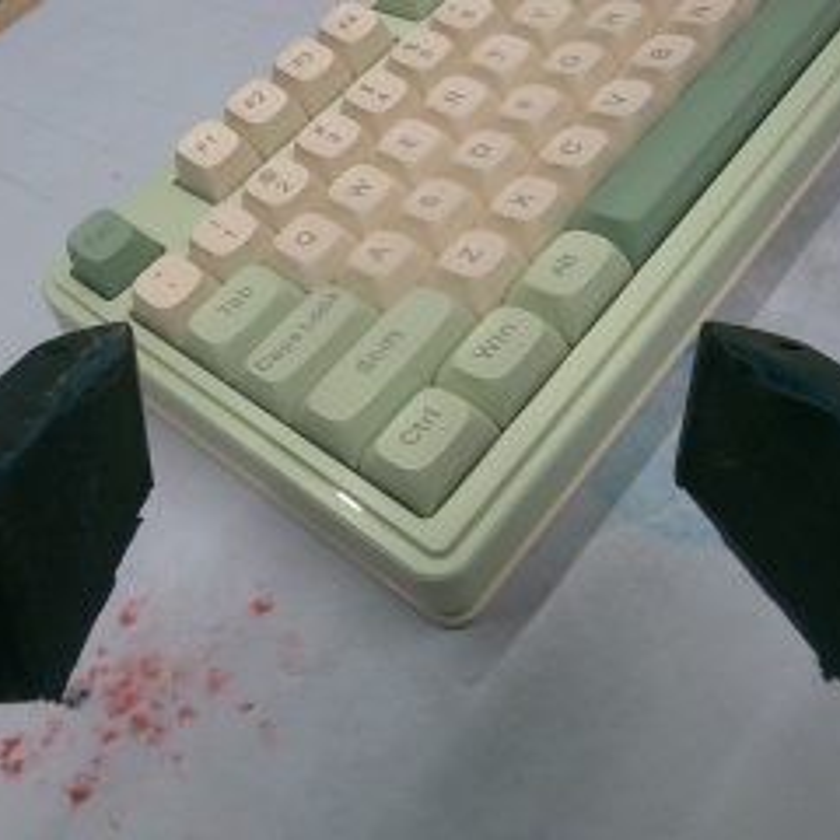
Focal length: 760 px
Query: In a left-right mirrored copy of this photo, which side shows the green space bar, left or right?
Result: left
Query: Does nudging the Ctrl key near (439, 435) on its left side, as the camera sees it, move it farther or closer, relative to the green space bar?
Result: closer
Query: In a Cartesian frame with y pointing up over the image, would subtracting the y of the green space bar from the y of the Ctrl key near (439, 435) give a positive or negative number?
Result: negative
